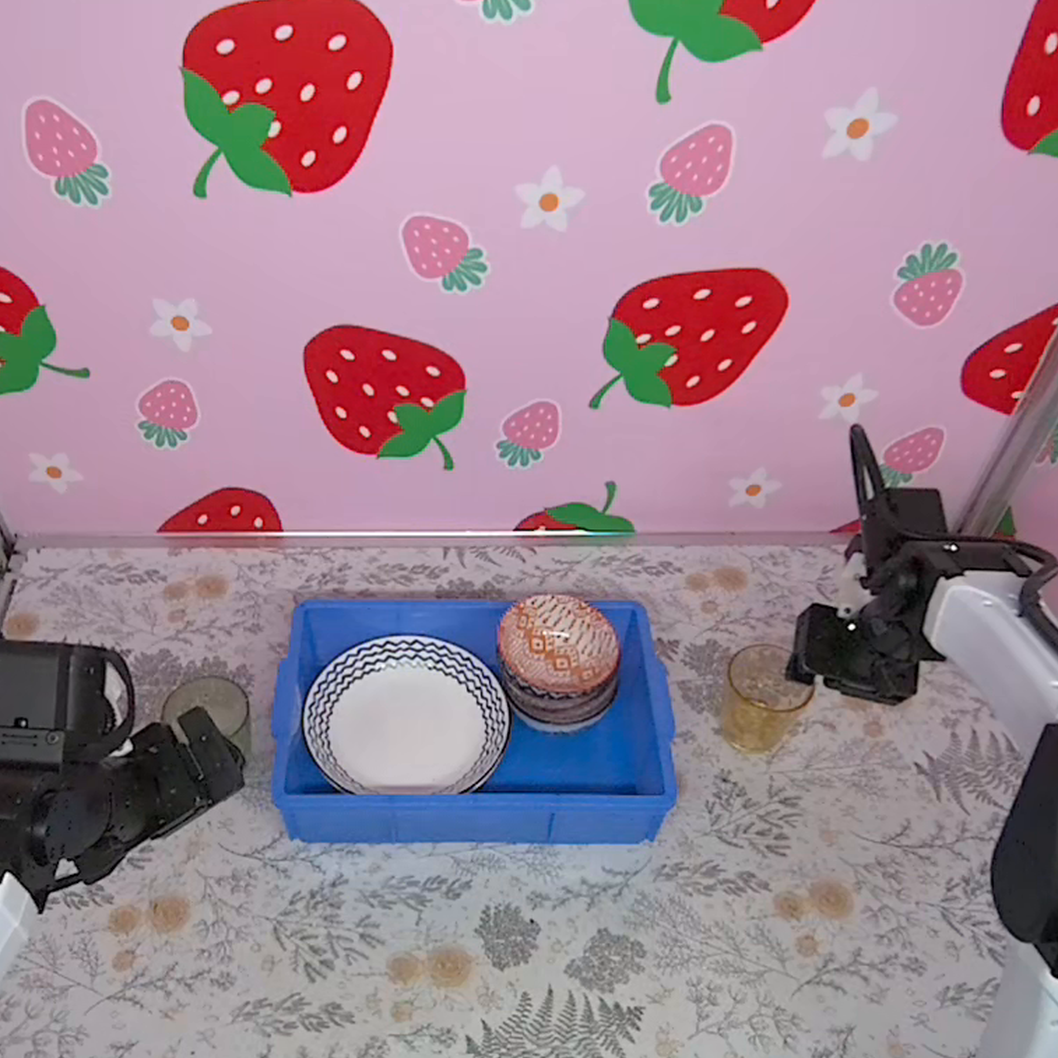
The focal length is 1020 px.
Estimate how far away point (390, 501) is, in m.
1.240
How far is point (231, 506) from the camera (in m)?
1.251
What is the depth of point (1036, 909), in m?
0.555
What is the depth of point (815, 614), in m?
0.906
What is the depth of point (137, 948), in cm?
92.2
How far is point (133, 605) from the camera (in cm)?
117.9
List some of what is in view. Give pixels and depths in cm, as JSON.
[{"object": "black leaf pattern pink bowl", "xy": [566, 723], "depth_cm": 99.4}]
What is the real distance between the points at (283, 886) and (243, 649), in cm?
29.3
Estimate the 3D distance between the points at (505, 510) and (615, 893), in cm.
49.9
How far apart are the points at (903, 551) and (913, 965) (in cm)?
39.7
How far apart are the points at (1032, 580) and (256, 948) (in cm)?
68.8
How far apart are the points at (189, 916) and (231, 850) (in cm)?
7.4
